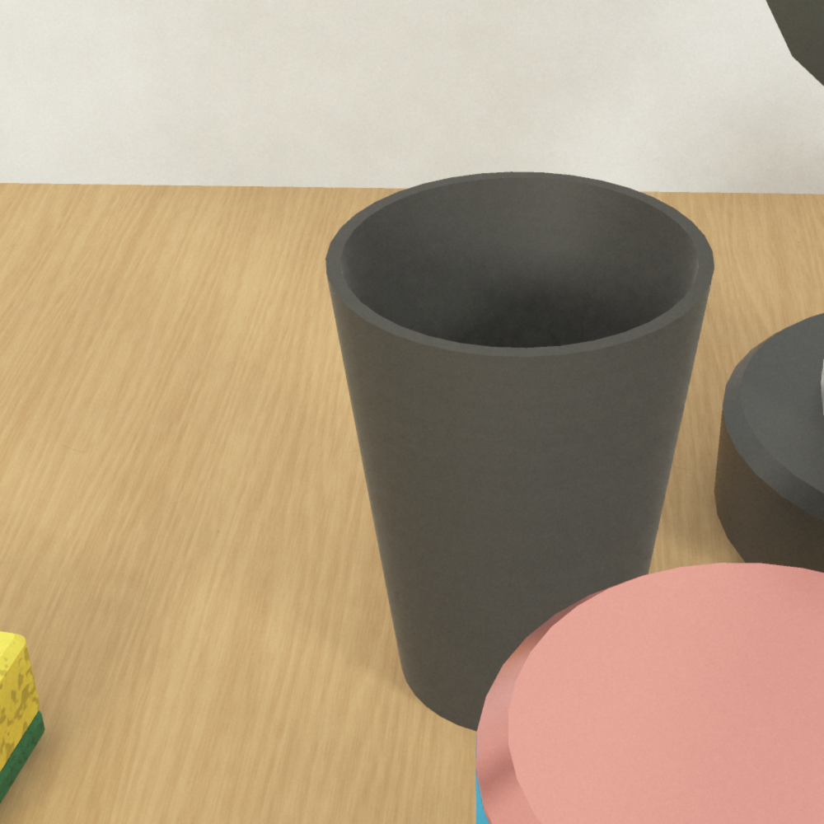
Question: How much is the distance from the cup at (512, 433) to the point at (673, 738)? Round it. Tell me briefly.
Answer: Close to 4 in.

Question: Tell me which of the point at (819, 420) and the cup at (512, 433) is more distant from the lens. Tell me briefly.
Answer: the point at (819, 420)

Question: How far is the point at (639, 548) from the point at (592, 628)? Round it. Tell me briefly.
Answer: They're about 5 in apart.

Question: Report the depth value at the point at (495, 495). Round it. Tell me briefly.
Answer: Around 12 in.

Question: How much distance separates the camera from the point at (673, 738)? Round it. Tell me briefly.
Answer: The camera is 8 in from the point at (673, 738).

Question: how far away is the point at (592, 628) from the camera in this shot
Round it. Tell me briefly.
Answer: Somewhere near 8 in.

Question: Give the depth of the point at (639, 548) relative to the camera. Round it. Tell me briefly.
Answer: Roughly 13 in from the viewpoint.

